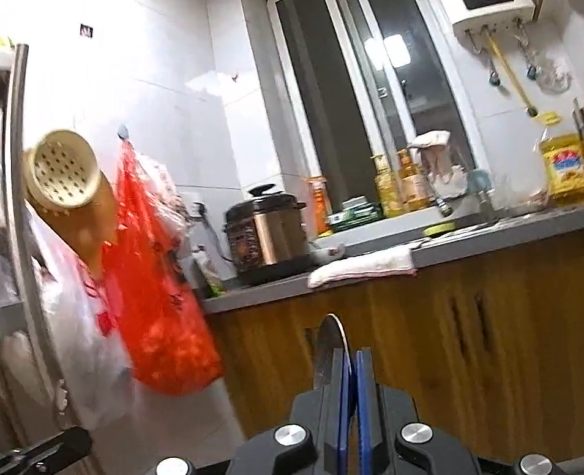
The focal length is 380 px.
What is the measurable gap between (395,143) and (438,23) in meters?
0.586

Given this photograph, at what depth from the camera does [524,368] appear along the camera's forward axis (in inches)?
29.88

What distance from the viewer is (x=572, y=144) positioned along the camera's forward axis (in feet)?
3.137

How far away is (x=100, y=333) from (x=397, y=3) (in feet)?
5.879

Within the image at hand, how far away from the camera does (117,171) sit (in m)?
1.018

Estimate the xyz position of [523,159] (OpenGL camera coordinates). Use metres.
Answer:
(0.825, 0.303, -1.166)

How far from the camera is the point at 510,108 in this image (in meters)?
1.194

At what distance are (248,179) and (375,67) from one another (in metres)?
0.778

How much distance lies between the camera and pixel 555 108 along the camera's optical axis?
3.620ft

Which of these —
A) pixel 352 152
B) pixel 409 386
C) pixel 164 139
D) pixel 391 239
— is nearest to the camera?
pixel 409 386

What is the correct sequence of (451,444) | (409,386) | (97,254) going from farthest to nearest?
(409,386), (97,254), (451,444)

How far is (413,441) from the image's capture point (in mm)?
70

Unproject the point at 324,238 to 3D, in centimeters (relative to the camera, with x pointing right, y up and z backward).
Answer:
(13.2, -0.5, -155.8)

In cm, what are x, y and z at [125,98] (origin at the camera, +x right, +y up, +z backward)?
(-56.0, 46.0, -110.6)

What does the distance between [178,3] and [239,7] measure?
0.295m

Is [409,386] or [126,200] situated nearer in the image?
[409,386]

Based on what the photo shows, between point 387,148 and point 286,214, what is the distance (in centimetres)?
63.8

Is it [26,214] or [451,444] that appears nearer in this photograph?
[451,444]

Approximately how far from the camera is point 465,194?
4.014 feet

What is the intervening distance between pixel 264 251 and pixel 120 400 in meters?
0.623

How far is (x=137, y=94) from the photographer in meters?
1.158

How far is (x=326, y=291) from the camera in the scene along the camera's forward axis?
3.224 feet
